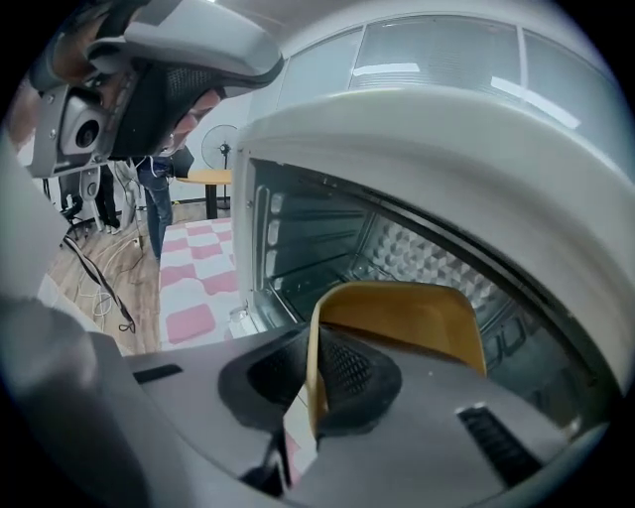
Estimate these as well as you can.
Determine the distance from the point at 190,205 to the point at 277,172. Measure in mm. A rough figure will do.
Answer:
approx. 3061 mm
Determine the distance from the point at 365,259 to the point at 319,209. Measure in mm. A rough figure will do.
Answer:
approx. 180 mm
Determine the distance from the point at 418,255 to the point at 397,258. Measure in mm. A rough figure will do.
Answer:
approx. 41 mm
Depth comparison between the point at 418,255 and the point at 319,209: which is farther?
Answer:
the point at 418,255
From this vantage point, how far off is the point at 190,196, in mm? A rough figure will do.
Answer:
approx. 2170 mm
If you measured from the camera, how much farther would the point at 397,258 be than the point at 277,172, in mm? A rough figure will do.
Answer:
approx. 135 mm
